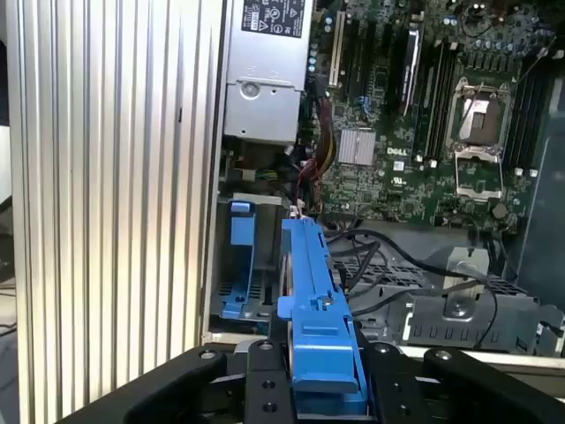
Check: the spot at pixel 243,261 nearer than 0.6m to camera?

yes

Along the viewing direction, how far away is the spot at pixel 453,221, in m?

about 0.467m

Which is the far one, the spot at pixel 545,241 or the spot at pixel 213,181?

the spot at pixel 545,241

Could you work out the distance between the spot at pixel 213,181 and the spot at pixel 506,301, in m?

about 0.361m

